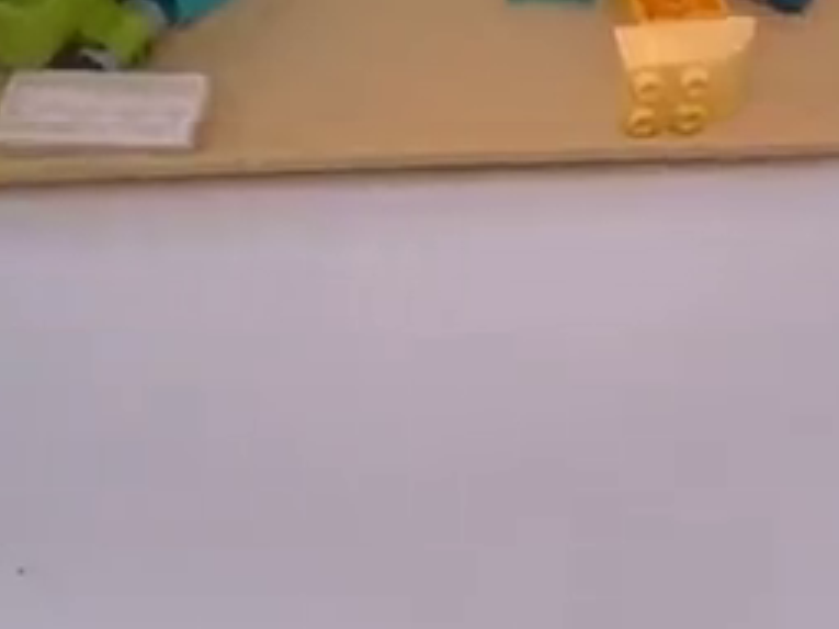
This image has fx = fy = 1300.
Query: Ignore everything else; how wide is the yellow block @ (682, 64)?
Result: Around 41 mm across.
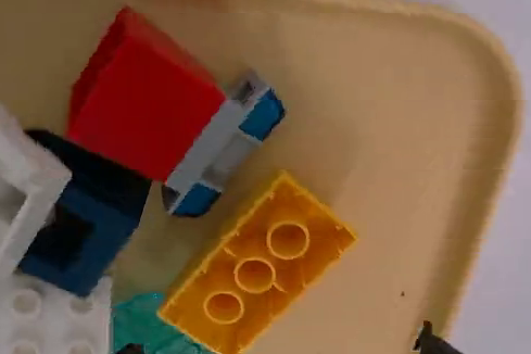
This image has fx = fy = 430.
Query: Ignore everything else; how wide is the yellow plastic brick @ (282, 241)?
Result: Around 32 mm across.
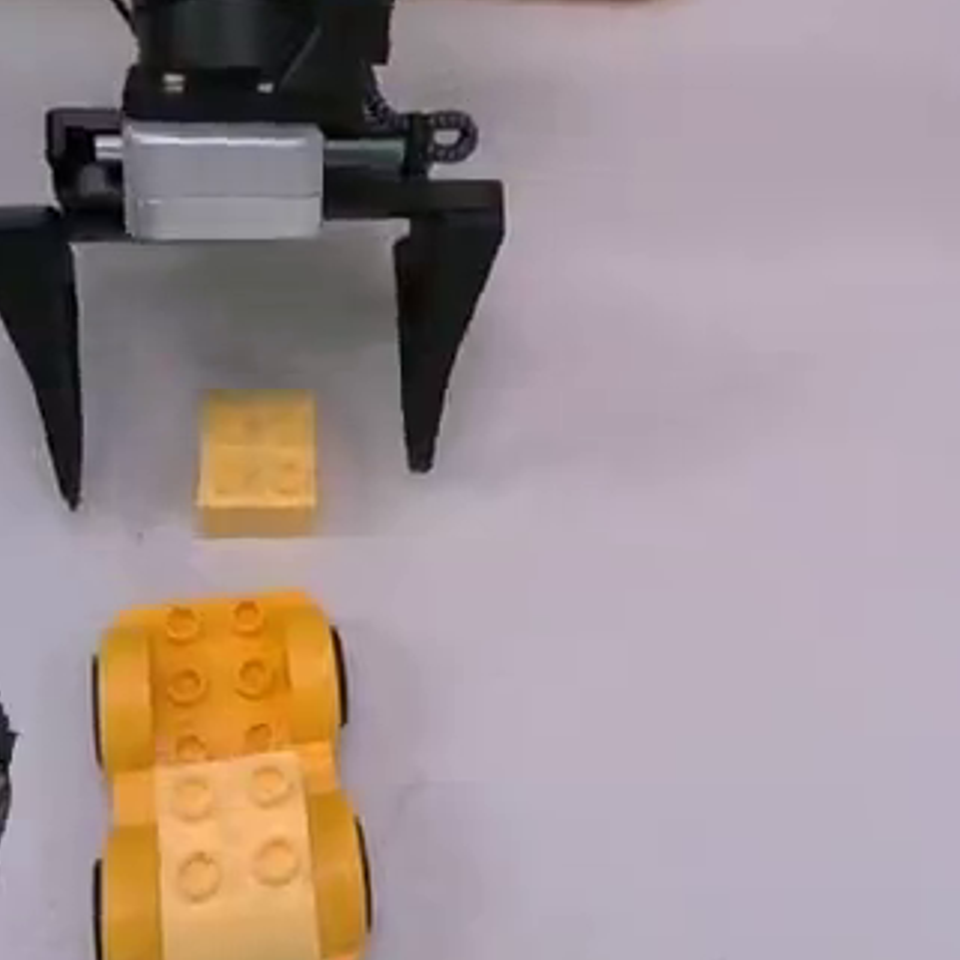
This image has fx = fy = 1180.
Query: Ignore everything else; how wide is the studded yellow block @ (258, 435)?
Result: Around 31 mm across.
